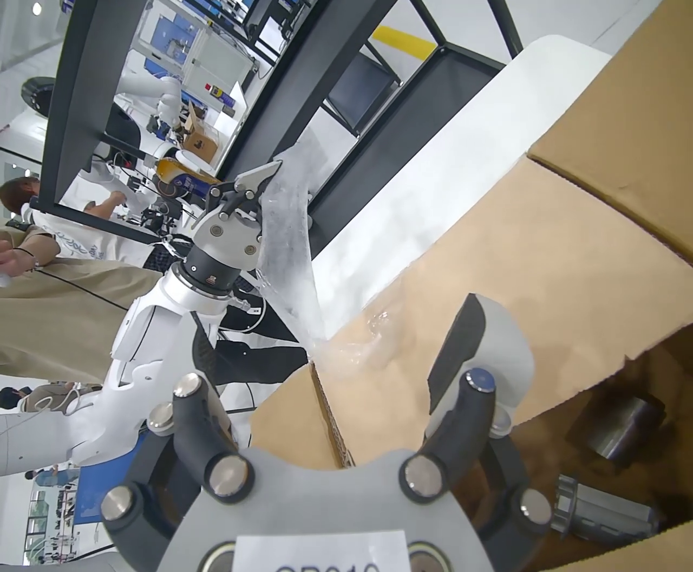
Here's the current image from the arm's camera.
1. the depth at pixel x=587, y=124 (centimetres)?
Approximately 13.0 centimetres.
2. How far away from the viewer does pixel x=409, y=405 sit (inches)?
That's 7.1 inches.
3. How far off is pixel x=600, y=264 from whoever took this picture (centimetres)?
That's 12.1 centimetres.
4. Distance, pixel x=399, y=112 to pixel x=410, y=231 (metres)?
0.607 metres or so.
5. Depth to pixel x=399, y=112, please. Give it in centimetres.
79.8 centimetres, roughly.
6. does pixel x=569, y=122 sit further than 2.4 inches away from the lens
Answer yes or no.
Yes.
